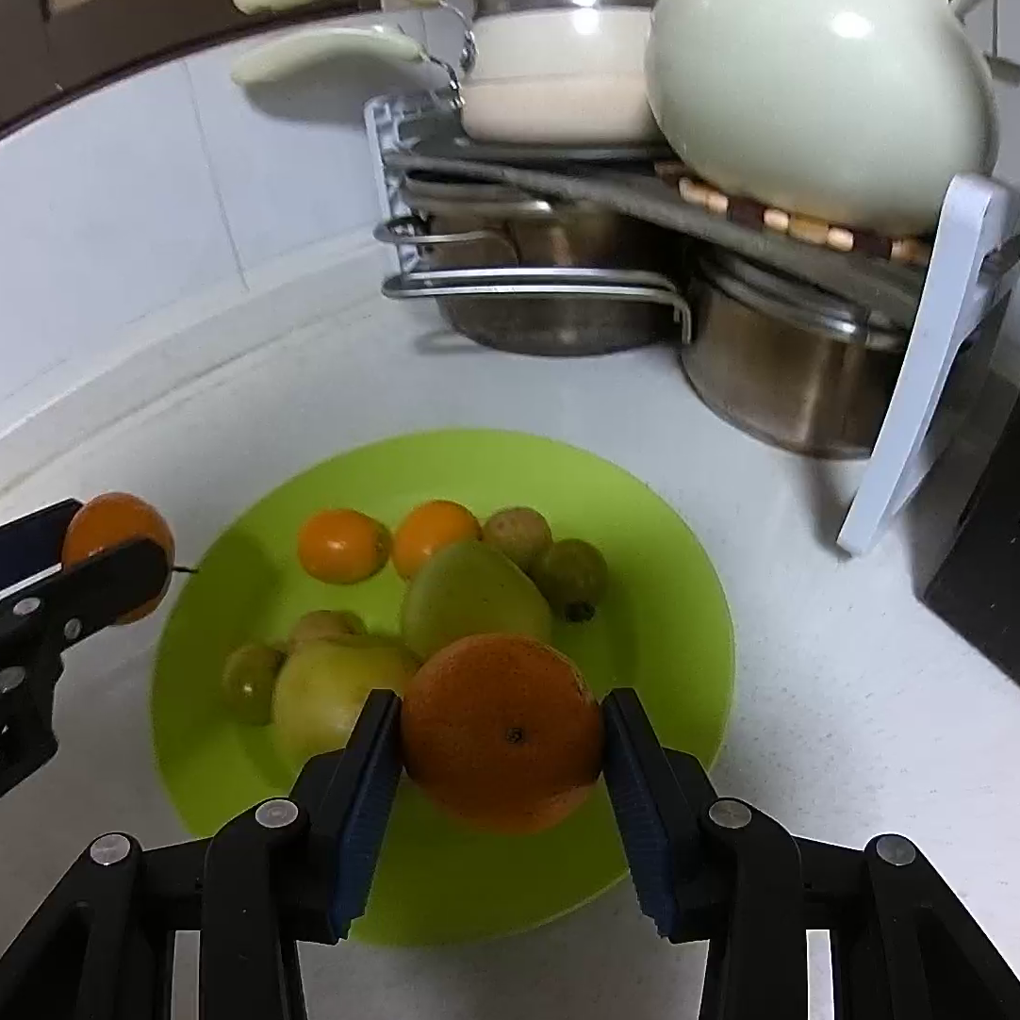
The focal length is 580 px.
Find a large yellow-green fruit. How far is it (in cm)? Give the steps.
Pixel: (469, 589)
Edges: (401, 605), (537, 587)
Span in pixels = sqrt((537 - 401)^2 + (605 - 587)^2) = 137 px
Physical span: about 4.3 cm
Distance = focal length * physical span / span in pixels = 580 * 4.3 / 137 = 18.2 cm
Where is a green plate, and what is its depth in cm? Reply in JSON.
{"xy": [663, 636], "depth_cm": 19.8}
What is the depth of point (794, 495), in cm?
25.8
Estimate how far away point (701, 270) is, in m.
0.26
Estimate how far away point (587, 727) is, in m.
0.10
